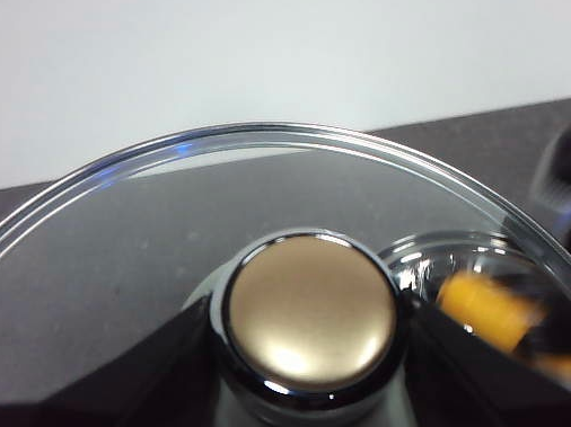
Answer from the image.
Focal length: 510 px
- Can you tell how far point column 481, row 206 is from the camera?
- about 8 in
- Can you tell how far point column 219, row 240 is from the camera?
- about 28 in
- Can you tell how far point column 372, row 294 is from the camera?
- about 4 in
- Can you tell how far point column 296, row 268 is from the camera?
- about 4 in
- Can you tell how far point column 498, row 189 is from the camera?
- about 29 in
